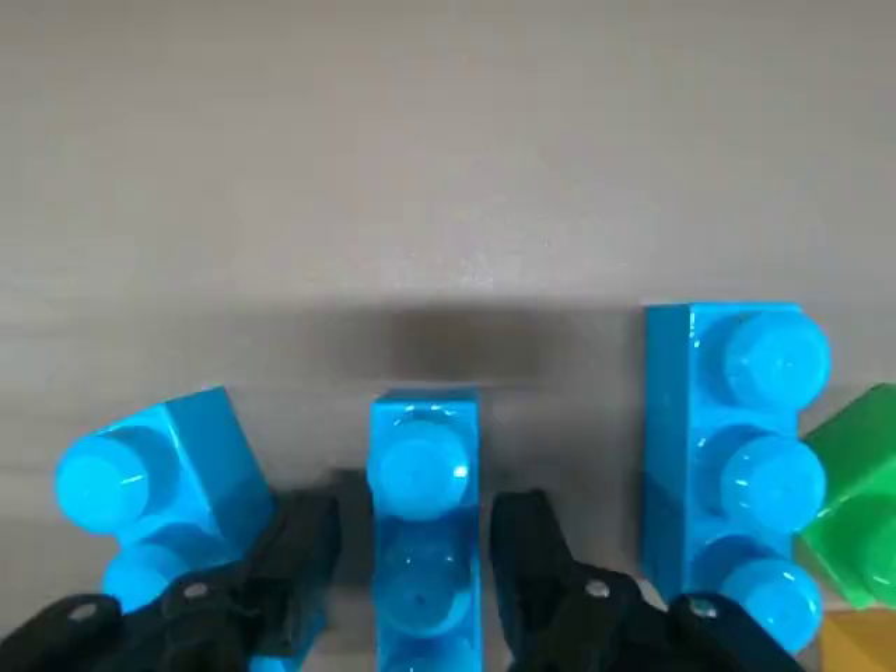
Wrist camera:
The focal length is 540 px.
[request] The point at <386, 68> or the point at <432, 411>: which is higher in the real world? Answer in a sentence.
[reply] Of the point at <386, 68> and the point at <432, 411>, the point at <432, 411> is higher.
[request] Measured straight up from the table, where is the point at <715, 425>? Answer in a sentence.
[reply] Relative to the table, the height of the point at <715, 425> is 4.0cm.
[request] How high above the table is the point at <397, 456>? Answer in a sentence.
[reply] Measured up from the table, the point at <397, 456> is at 5.5cm.
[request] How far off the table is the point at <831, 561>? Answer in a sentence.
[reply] Relative to the table, the height of the point at <831, 561> is 4.1cm.
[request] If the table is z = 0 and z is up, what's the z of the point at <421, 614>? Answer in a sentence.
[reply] Relative to the table, the height of the point at <421, 614> is 5.7cm.
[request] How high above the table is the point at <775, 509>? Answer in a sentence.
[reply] Relative to the table, the height of the point at <775, 509> is 5.6cm.
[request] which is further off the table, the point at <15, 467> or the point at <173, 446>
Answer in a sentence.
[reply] The one that's higher is the point at <173, 446>.
